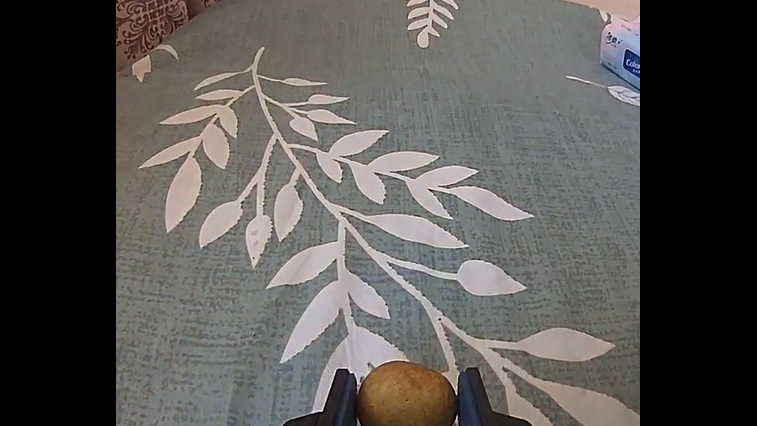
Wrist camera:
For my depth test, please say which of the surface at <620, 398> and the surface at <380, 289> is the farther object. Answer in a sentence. Between the surface at <620, 398> and the surface at <380, 289>, the more distant from the lens is the surface at <380, 289>.
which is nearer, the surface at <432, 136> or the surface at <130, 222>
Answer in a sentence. Looking at the surface at <432, 136> and the surface at <130, 222>, the camera sits closer to the surface at <130, 222>.
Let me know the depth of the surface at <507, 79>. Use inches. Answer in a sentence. The surface at <507, 79> is at a depth of 13.0 inches.
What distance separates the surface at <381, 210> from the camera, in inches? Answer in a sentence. The distance between the lens and the surface at <381, 210> is 8.3 inches.
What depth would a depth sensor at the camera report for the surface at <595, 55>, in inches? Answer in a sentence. The distance between the camera and the surface at <595, 55> comes out to 16.0 inches.
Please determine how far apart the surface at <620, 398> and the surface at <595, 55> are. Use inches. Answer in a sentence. The estimated distance from the surface at <595, 55> to the surface at <620, 398> is 15.0 inches.
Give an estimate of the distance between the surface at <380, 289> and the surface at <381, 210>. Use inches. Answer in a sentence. The straight-line distance between the surface at <380, 289> and the surface at <381, 210> is 1.9 inches.
